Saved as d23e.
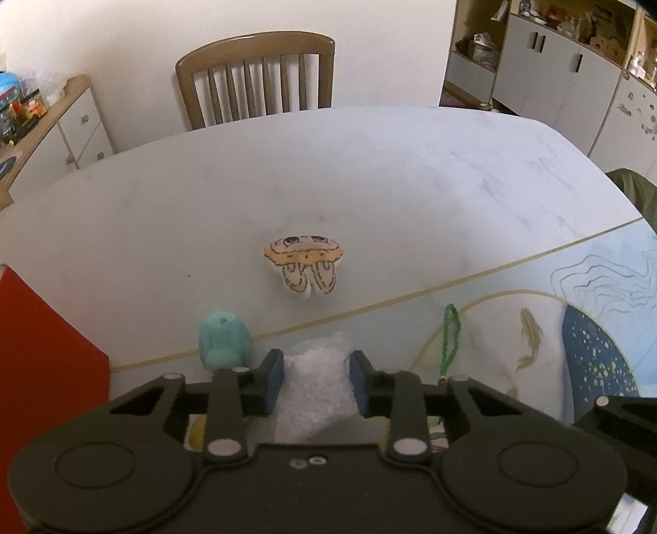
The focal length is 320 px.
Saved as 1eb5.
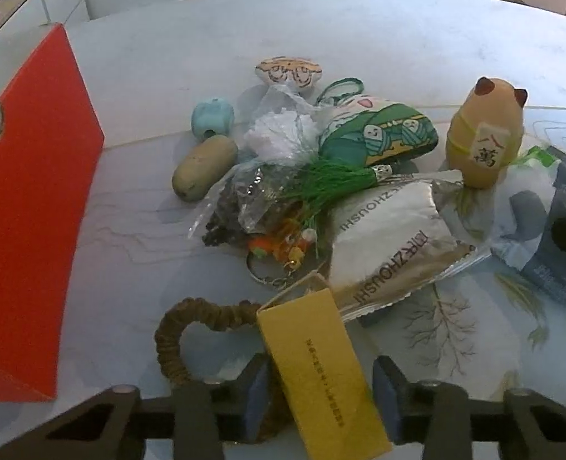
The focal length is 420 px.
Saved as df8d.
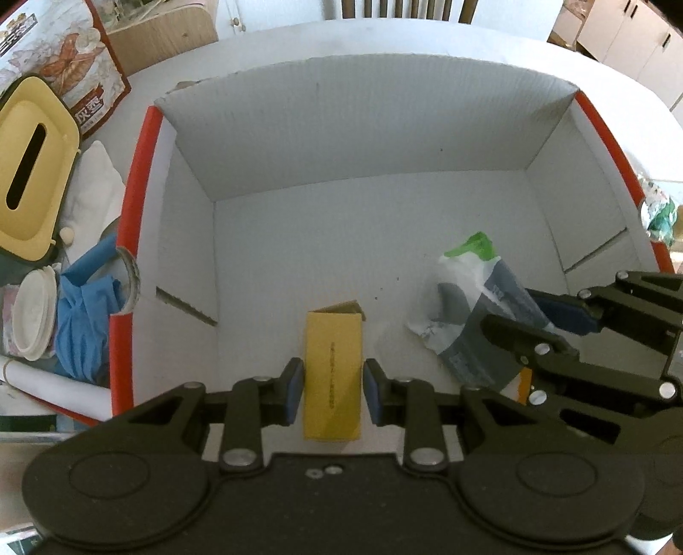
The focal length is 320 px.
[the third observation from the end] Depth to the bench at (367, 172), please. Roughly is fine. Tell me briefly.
Roughly 286 millimeters.

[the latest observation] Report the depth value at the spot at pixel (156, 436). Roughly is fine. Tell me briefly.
61 millimeters.

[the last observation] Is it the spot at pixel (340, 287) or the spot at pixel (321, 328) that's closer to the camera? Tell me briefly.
The spot at pixel (321, 328) is nearer.

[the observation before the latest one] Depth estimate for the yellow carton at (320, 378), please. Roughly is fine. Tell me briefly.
Depth: 139 millimeters.

